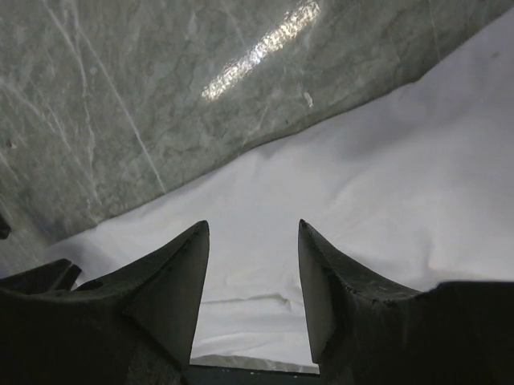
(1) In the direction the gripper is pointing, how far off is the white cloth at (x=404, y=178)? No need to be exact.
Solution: 5 cm.
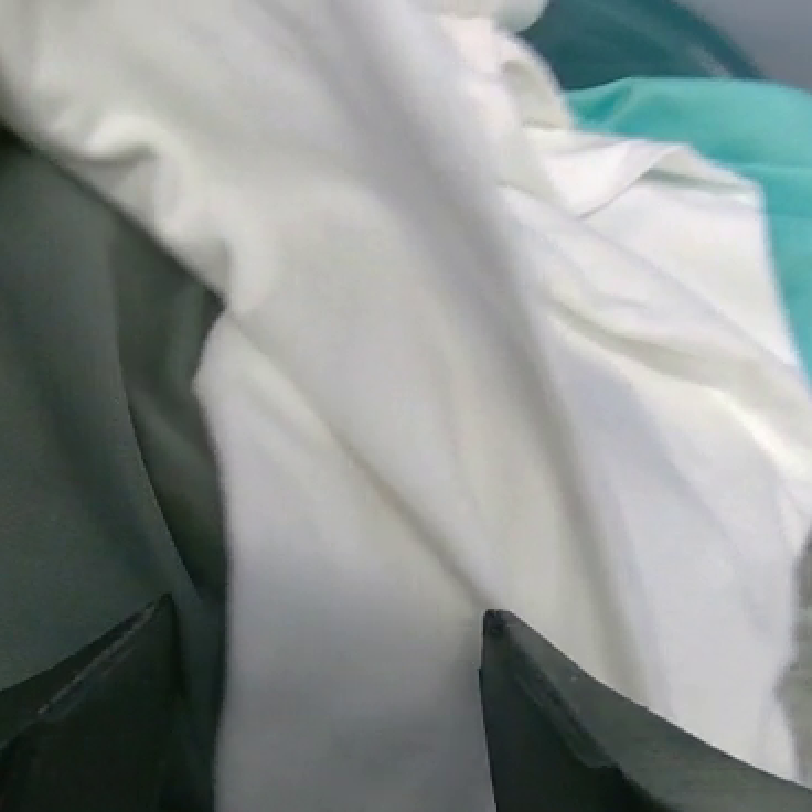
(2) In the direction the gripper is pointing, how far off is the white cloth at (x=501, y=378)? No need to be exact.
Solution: 4 cm.
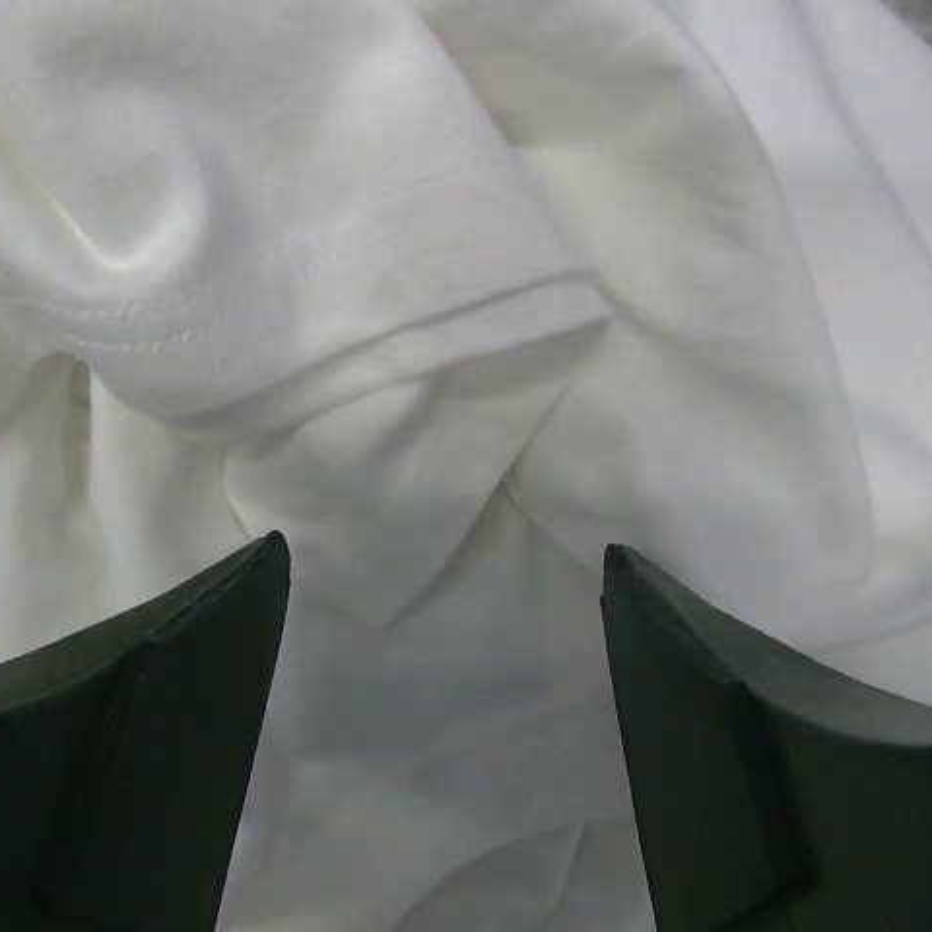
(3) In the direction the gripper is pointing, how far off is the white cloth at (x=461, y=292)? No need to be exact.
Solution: 2 cm.
